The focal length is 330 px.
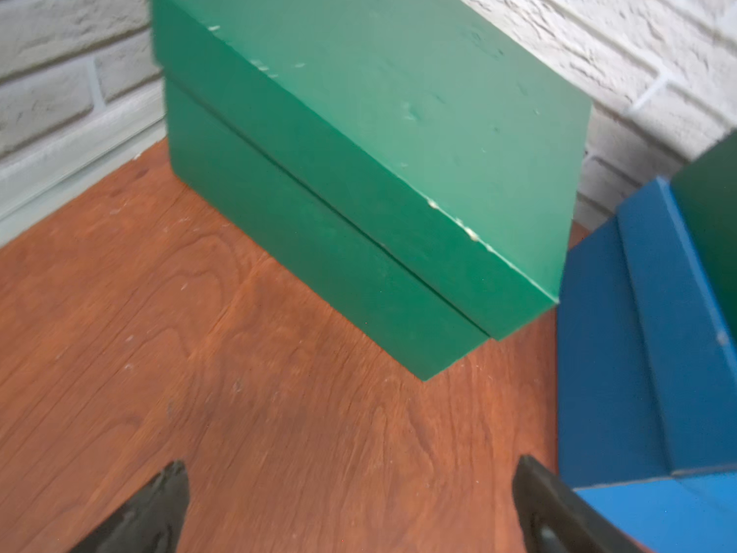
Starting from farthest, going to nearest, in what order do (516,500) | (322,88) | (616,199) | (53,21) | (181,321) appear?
1. (616,199)
2. (53,21)
3. (181,321)
4. (322,88)
5. (516,500)

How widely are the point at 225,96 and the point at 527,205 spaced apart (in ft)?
0.572

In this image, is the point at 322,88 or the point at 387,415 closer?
the point at 322,88

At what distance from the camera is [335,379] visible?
220 millimetres

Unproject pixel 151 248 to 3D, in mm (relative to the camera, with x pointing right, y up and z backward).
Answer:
(-148, 18, -219)

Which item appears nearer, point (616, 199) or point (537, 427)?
point (537, 427)

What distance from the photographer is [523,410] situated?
10.48 inches

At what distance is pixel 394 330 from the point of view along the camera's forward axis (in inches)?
8.95

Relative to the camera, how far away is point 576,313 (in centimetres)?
31.7

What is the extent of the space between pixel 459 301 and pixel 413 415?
3.69 inches

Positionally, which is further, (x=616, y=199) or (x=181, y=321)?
(x=616, y=199)

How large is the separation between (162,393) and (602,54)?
1.671 feet

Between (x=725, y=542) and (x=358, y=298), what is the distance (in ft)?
0.828

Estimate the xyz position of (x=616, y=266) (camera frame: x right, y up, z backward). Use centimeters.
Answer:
(21.8, 0.8, -30.0)

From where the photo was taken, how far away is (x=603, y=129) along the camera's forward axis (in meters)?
0.420

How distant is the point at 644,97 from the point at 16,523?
1.978ft

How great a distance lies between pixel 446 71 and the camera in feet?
0.767

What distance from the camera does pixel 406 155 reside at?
0.165m

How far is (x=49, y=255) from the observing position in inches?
7.62

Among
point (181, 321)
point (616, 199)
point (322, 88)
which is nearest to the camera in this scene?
point (322, 88)

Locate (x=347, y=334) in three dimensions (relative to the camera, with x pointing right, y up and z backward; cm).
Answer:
(-1.6, -4.0, -24.1)

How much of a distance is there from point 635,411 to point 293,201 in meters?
0.249

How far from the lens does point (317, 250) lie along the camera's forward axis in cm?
21.9
